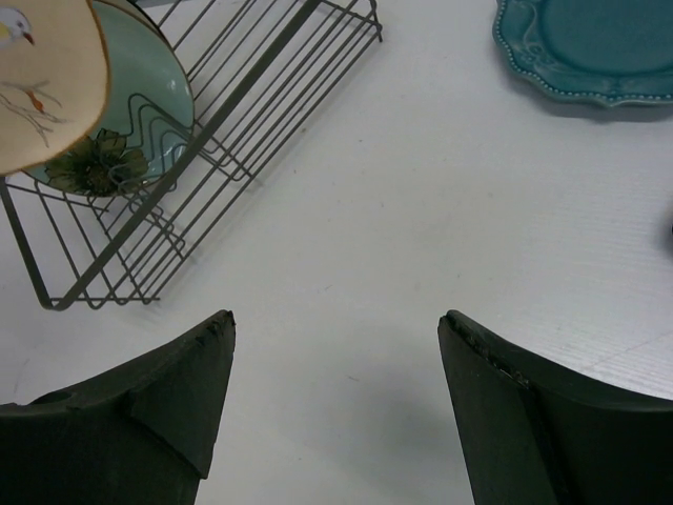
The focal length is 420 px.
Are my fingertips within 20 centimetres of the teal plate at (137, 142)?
no
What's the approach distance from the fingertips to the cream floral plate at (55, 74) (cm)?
about 24.5 centimetres
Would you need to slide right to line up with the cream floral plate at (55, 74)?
no
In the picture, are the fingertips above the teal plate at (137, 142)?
no
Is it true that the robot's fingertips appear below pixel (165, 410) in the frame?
no
